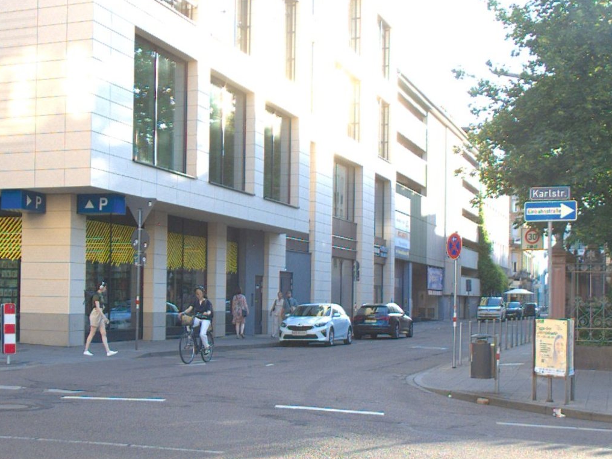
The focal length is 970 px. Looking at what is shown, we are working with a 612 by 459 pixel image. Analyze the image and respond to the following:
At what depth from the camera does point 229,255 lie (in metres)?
35.8

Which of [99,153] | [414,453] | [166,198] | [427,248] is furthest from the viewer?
[427,248]

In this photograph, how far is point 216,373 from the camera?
20811mm

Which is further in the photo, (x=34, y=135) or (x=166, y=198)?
(x=166, y=198)

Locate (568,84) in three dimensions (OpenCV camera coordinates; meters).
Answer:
(5.43, -2.86, 20.98)

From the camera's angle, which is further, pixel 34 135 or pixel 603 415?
pixel 34 135

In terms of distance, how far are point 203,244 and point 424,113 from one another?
3903cm

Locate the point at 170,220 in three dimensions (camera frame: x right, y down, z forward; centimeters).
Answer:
(-432, -27, 3085)

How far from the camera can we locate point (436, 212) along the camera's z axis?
73829 mm

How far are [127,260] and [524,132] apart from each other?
12.1 meters

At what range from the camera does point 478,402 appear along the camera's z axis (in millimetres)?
16536

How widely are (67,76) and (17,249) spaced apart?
5.02m

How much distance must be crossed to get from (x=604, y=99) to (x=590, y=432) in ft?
31.2

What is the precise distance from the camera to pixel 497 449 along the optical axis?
10.8m

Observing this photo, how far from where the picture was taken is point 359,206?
5258 centimetres

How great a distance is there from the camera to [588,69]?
856 inches

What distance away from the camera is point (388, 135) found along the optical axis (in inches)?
2329

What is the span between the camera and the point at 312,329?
32.6 m

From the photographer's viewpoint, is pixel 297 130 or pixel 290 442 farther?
pixel 297 130

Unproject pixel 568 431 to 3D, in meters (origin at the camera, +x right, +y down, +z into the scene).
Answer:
(3.47, 2.56, 13.17)

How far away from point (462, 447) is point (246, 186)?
23.8 metres

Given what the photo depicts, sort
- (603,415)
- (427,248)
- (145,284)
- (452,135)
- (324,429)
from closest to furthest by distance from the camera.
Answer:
(324,429), (603,415), (145,284), (427,248), (452,135)

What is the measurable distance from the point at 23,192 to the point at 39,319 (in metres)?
3.36
